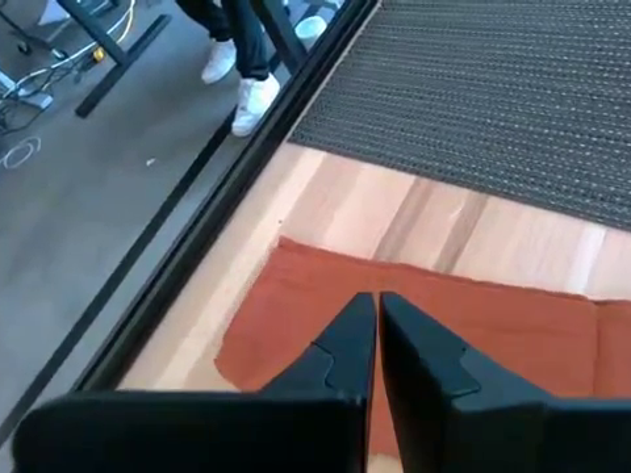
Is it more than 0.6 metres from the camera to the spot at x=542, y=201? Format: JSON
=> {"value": false}
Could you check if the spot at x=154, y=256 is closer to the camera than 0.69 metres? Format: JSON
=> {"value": false}
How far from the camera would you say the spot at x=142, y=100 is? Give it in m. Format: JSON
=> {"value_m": 2.14}
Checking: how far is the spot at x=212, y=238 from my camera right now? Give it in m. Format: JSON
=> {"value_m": 0.37}
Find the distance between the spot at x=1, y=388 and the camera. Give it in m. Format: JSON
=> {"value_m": 1.54}
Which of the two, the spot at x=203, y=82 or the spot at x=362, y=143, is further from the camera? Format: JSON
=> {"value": "spot at x=203, y=82"}
